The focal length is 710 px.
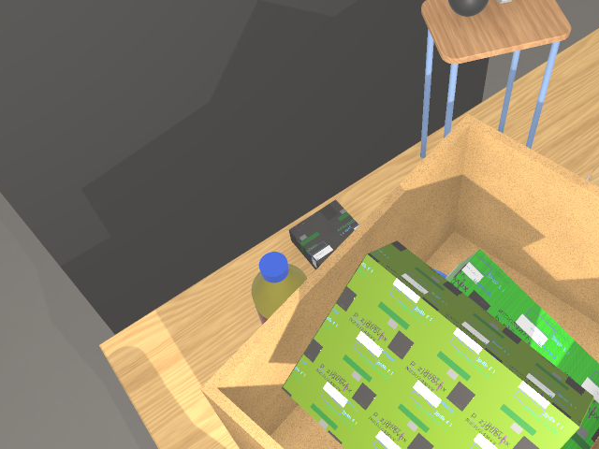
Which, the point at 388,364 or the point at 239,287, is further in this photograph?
the point at 239,287

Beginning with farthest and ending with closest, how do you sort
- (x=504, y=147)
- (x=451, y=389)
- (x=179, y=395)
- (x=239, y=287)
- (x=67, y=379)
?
1. (x=67, y=379)
2. (x=239, y=287)
3. (x=179, y=395)
4. (x=504, y=147)
5. (x=451, y=389)

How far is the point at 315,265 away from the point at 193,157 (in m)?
0.393

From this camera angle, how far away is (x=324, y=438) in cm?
80.9

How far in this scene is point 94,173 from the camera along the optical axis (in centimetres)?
110.1

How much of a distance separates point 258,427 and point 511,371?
21.6cm

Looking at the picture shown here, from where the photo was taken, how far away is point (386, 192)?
0.984m

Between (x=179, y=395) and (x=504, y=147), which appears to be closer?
(x=504, y=147)

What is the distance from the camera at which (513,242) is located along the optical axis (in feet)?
2.803

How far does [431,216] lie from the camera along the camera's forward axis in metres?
0.828

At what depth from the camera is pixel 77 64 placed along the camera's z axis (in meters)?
0.946

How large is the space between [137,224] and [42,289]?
2.921ft

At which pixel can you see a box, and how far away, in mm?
(323, 233), 924 mm

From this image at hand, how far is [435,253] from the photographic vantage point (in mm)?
921

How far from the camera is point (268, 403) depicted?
751mm

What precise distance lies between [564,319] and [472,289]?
210mm

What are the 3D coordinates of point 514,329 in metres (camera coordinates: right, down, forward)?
(0.215, 0.105, 0.706)

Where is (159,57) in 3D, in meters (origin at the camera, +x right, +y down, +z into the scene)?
(-0.199, -0.238, 1.018)
